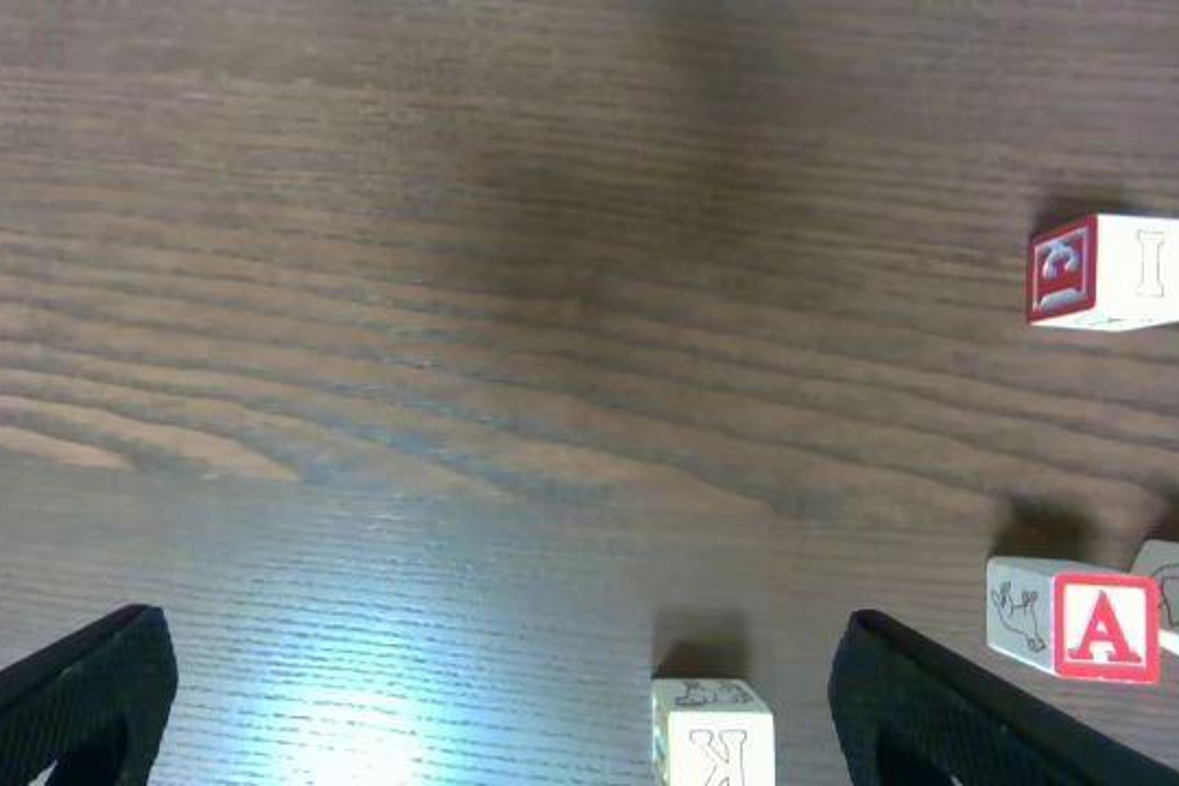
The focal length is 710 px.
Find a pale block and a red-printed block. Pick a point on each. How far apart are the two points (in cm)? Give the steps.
Pale block: pixel (712, 719), depth ≈ 20.3 cm
Red-printed block: pixel (1105, 625), depth ≈ 20.2 cm
Gap in the image plane ≈ 11.6 cm
Depth gap = 20.3 - 20.2 = 0.1 cm
Total distance = sqrt(gap in the image plane^2 + depth gap^2) = sqrt(11.6^2 + 0.1^2) = 11.6 cm
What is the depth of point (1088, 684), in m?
0.229
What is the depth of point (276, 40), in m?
0.253
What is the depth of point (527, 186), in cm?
24.7
